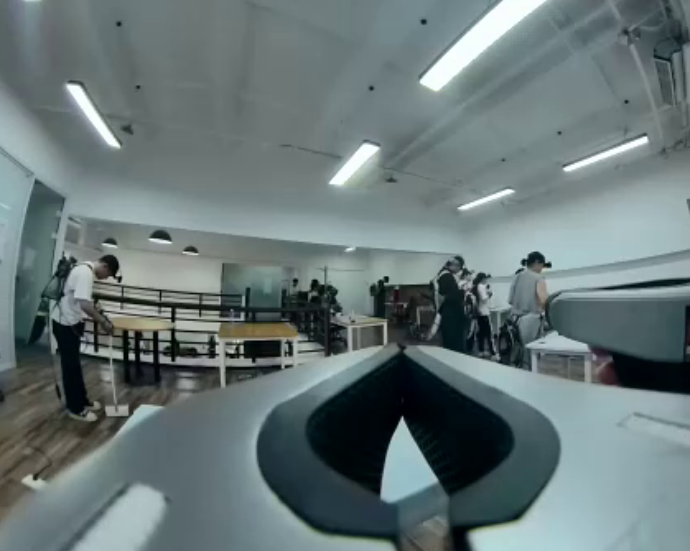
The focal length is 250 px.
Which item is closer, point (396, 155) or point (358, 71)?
point (358, 71)

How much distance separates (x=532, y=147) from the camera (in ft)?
9.116

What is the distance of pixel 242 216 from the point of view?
13.723 feet

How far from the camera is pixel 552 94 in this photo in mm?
1762

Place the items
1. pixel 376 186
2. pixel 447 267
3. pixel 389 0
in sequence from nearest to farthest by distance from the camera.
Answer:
pixel 389 0, pixel 447 267, pixel 376 186

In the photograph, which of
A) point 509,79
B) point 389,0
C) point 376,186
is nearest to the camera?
point 389,0

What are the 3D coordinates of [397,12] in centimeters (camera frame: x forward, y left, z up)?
(142.7, -33.6, 232.1)

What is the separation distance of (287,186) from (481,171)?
3.628 m

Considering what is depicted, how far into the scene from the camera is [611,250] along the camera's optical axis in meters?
2.792

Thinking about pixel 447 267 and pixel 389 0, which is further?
pixel 447 267

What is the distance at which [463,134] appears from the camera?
289.6cm

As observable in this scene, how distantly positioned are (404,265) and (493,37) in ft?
19.435

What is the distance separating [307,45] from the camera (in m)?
1.945

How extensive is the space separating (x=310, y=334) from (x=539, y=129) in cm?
618.4

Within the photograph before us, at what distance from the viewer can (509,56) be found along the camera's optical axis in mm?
1527

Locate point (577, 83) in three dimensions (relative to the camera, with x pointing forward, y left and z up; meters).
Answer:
(1.461, -2.532, 2.107)

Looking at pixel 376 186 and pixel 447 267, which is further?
pixel 376 186

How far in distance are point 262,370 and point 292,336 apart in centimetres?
113.2

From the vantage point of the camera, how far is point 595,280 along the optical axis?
3.143 m

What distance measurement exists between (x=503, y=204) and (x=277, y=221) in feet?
15.831

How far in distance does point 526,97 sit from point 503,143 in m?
0.981

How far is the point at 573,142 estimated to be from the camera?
2.388 metres

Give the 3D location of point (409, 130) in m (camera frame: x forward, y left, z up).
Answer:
(3.101, -0.867, 2.090)
